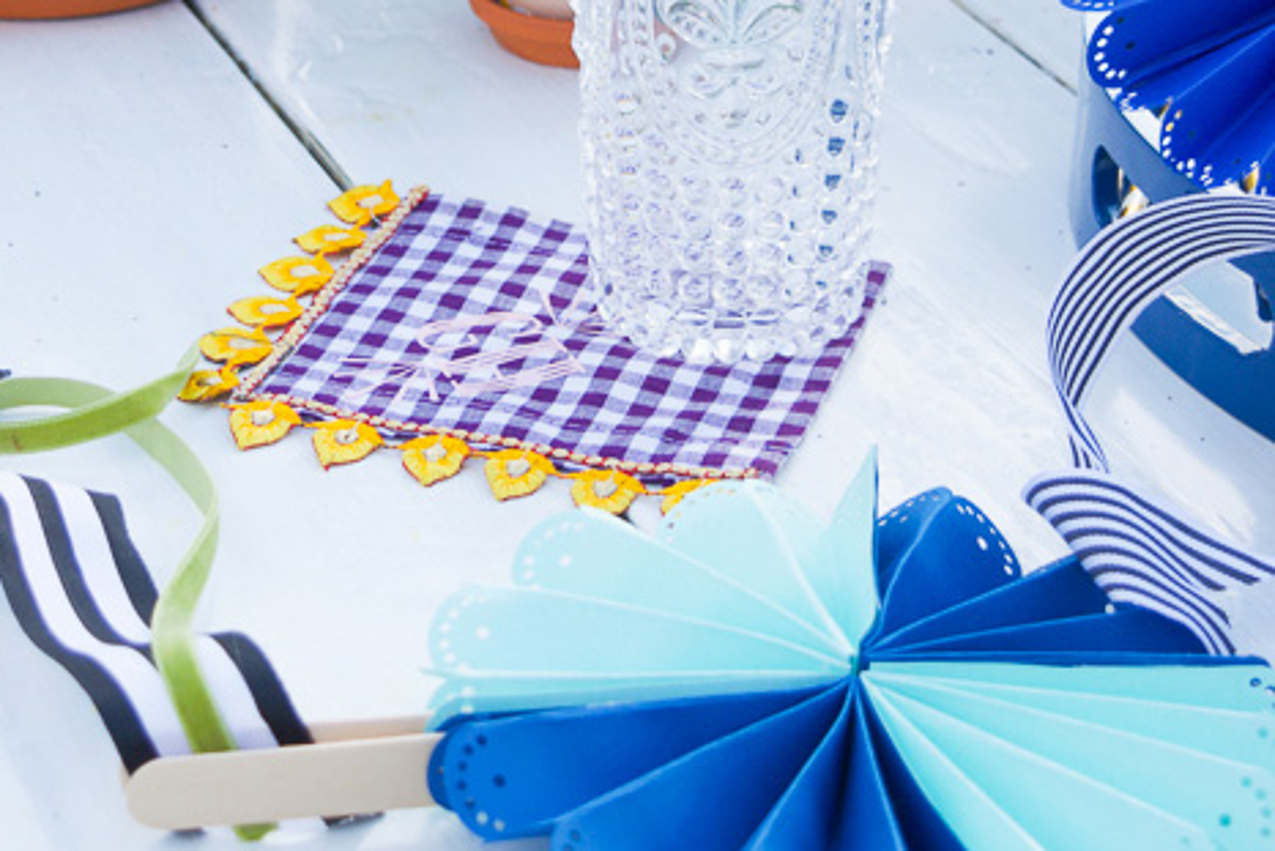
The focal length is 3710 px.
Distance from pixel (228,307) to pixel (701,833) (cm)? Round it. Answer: 23
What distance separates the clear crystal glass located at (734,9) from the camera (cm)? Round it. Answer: 85
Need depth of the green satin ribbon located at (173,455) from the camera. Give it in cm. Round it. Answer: 81
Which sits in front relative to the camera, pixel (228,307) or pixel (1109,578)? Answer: pixel (1109,578)
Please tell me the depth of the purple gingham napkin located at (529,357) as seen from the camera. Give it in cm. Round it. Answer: 86
